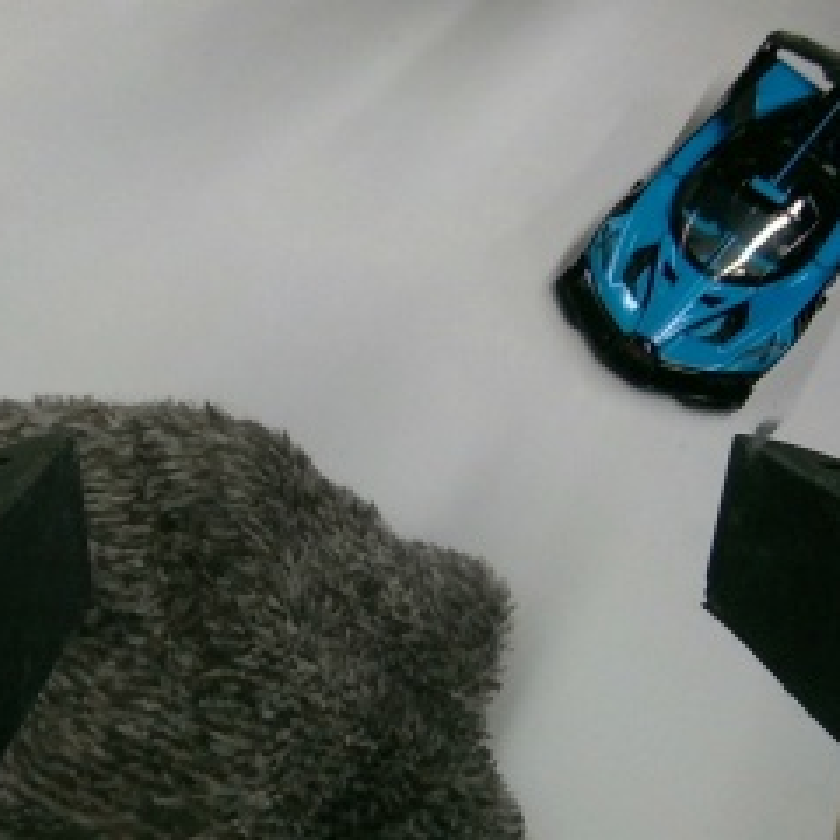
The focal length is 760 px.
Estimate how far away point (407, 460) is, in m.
0.212
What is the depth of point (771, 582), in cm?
8.7
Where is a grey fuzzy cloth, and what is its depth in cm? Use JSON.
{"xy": [274, 684], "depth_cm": 12.2}
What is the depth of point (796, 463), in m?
0.084
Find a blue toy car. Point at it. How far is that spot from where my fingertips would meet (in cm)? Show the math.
Where the fingertips would meet: at (397, 470), depth: about 11.4 cm
Blue toy car: at (701, 274), depth: about 22.6 cm
Ahead = object depth - fingertip depth = 22.6 - 11.4 = 11.2 cm
Right of the fingertips: about 10.0 cm
Down from the fingertips: about -5.1 cm
Total distance = sqrt(ahead^2 + right^2 + down^2) = sqrt(11.2^2 + 10.0^2 + (-5.1)^2) = 15.9 cm
